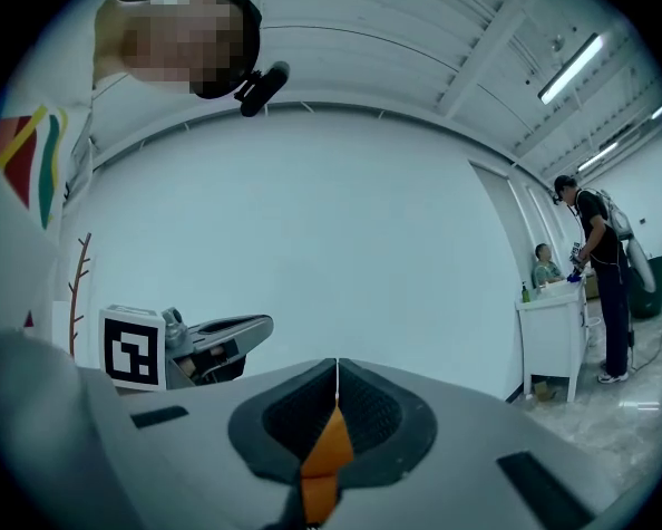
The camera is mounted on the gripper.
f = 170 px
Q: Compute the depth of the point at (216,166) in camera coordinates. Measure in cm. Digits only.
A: 89.3
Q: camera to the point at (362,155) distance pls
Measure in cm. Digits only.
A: 107.4
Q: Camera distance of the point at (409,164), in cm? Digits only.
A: 113.1
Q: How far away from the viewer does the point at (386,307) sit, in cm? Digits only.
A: 77.2
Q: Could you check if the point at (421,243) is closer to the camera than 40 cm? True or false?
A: false
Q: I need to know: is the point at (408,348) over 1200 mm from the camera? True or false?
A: false
